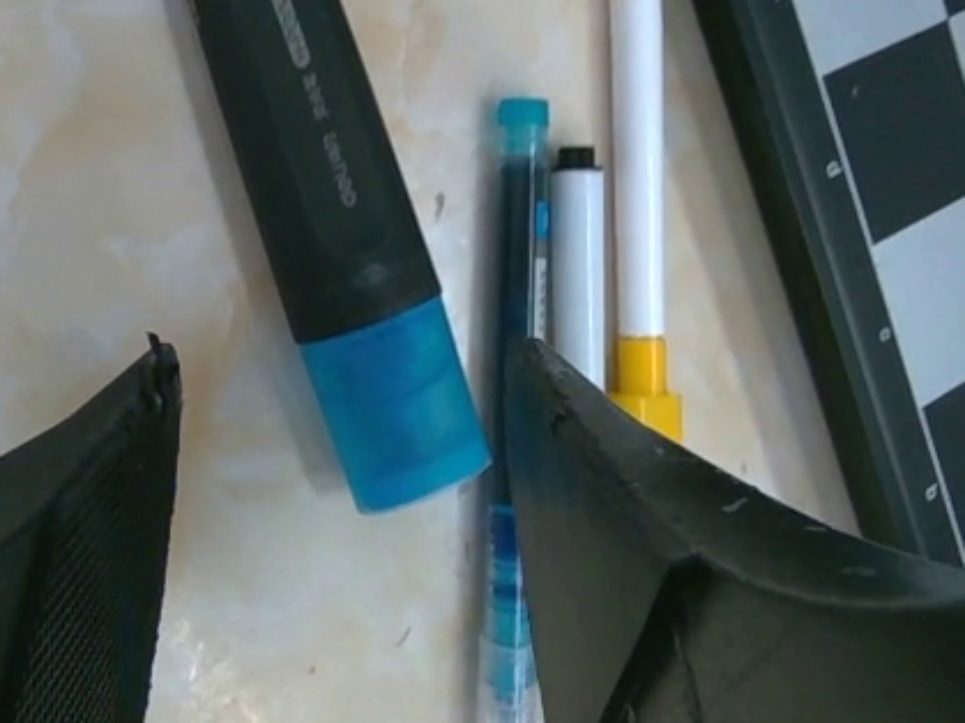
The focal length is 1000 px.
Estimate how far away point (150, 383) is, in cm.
12.4
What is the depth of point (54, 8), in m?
0.16
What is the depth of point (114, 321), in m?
0.17
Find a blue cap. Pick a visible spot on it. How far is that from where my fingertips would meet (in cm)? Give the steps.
Where the fingertips would meet: pixel (350, 364), depth: about 14.9 cm
Blue cap: pixel (385, 371), depth: about 16.6 cm
Ahead = object depth - fingertip depth = 16.6 - 14.9 = 1.7 cm
Right of the fingertips: about 0.6 cm
Down from the fingertips: about 0.3 cm
Straight-line distance = sqrt(ahead^2 + right^2 + down^2) = sqrt(1.7^2 + 0.6^2 + 0.3^2) = 1.8 cm
